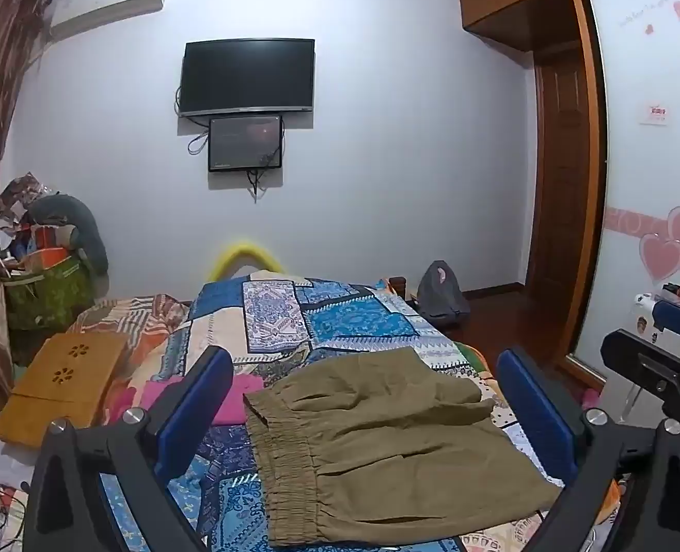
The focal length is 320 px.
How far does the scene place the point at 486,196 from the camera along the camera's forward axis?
2092 millimetres

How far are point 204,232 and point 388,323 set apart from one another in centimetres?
128.6

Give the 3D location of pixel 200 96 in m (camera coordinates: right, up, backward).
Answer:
(-0.764, 0.931, -1.375)

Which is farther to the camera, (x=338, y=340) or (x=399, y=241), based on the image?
(x=399, y=241)

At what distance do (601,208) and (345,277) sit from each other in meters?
1.503

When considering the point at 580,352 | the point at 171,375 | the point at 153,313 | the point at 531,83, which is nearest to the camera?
the point at 171,375

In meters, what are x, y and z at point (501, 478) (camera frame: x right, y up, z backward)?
(0.201, -0.268, -0.311)

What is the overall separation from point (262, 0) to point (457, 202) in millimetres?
1861

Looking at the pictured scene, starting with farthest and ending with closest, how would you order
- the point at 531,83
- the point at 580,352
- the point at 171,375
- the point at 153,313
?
1. the point at 531,83
2. the point at 580,352
3. the point at 153,313
4. the point at 171,375

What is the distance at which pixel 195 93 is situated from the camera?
136.1cm

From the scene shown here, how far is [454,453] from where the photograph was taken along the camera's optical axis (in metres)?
0.366

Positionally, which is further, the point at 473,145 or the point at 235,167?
the point at 473,145

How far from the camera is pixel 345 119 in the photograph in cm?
168.0

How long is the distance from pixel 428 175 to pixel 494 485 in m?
1.902

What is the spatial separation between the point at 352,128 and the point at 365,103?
0.177 metres

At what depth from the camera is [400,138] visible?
1.799 metres

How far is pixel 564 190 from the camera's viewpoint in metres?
1.827

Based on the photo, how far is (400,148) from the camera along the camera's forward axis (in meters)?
1.816

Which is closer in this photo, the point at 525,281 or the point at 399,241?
the point at 399,241

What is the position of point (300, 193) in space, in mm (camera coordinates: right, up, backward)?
(-226, 466, -1751)

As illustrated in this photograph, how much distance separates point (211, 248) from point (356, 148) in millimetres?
1018

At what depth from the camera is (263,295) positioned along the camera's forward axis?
0.975 m

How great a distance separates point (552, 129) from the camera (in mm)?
1813
